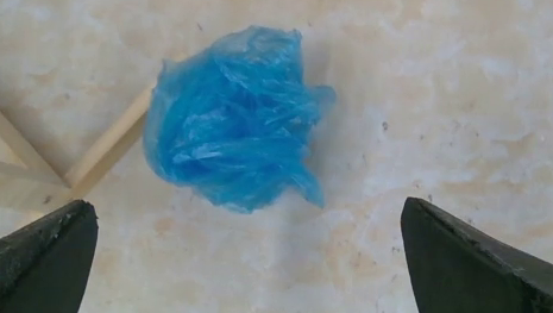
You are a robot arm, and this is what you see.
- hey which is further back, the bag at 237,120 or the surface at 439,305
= bag at 237,120
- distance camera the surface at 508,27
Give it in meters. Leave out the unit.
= 0.359
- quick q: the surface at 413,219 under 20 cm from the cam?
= yes
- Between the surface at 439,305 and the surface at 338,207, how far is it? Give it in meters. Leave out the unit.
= 0.226
